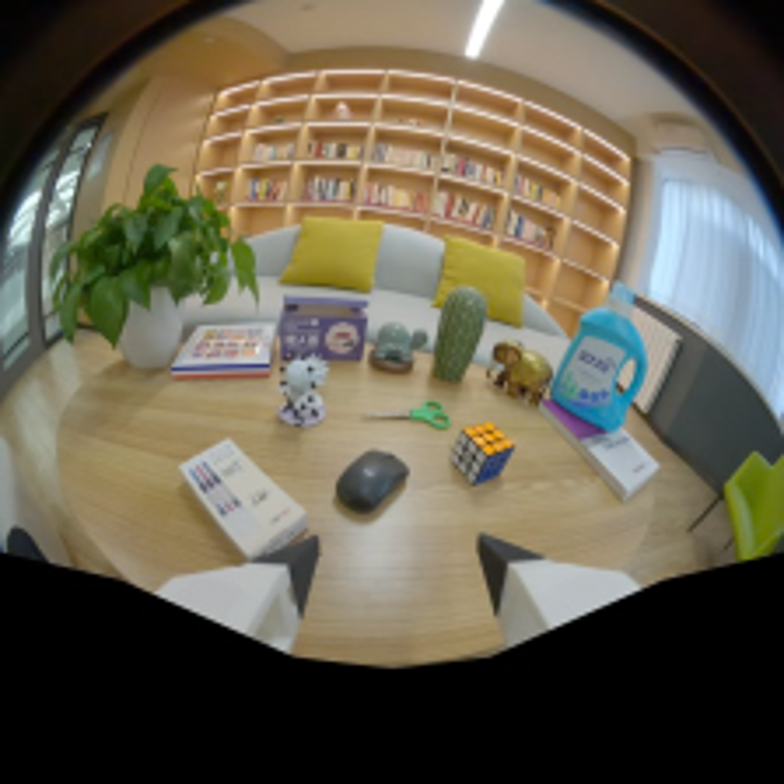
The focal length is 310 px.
Question: Once the photo is flipped left to right, which side of the frame holds the white pot at (152, 330), right or left?
Answer: right

Question: With image x growing to the right, if the target is the scissors and the gripper is at the blue detergent bottle at (607, 365), is the error (target x minus gripper x) positive or negative?
Answer: negative

Question: Suppose the camera faces due south. Is the blue detergent bottle at (607, 365) on the west or east side of the grey computer mouse?
Answer: west

Question: Would shoving the flat white box at (243, 498) leftward bring it closer to the middle of the picture?
Answer: no

